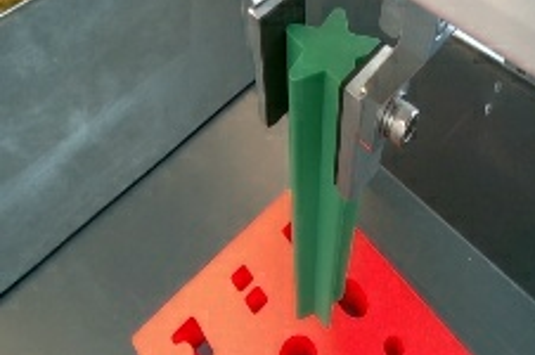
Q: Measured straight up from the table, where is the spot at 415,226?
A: 0.0 cm.
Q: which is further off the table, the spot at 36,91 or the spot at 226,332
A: The spot at 36,91.
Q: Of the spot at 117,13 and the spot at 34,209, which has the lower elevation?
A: The spot at 34,209.
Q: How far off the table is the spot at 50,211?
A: 2.7 cm.
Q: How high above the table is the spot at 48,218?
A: 2.3 cm.
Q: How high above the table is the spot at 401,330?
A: 4.9 cm.
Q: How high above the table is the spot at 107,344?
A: 0.0 cm.
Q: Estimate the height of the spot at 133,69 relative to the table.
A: 7.5 cm.
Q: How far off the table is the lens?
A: 38.0 cm.
